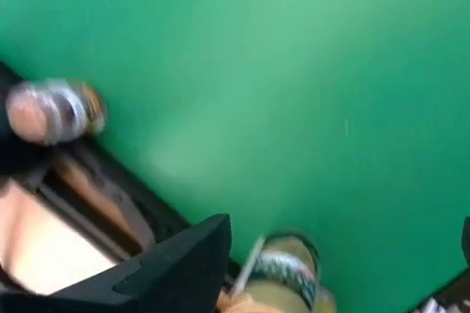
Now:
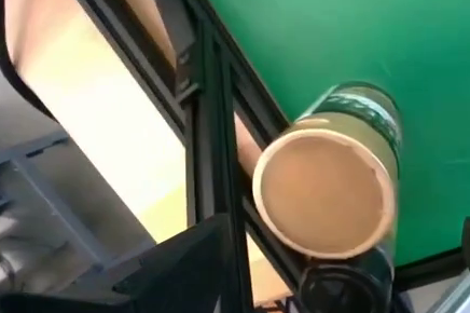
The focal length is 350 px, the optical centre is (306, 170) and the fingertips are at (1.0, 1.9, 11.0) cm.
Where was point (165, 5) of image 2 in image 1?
[126, 210]
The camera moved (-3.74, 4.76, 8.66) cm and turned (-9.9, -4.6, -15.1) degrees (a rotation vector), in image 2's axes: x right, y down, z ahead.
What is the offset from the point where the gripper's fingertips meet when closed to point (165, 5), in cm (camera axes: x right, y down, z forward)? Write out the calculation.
In image 1: (126, 210)
Lens distortion: small
With the camera's turn undone = (126, 210) rotated by (9.9, 4.6, 15.1) degrees = (163, 106)
Parallax in y = 106 - 5 = 101 px
Pixels from centre = 106 - 170 = -64 px
Depth = (focal length · move down - pixels from centre · move ahead) / parallax = (350 · 4.76 - (-64) · 8.66) / 101 = (1666 - (-554.24)) / 101 = 2220.24 / 101 = 22.0 cm
Right of the camera = (x - centre x) · depth / focal length = (165 - 306) · 22.0 / 350 = -8.9 cm
Down from the camera = (y - centre y) · depth / focal length = (5 - 170) · 22.0 / 350 = -10.4 cm
Offset = (right, down, depth) - fingertips = (-8.9, -10.4, 22.0) - (1.0, 1.9, 11.0) = (-9.9, -12.3, 11.0) cm
Between the fingers? no
